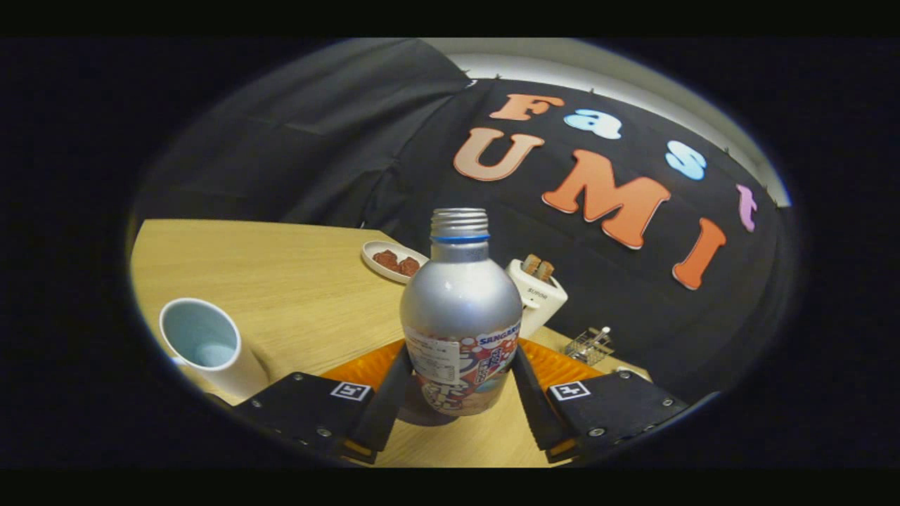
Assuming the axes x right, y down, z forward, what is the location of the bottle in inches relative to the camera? (0.1, 0.8, 3.8)
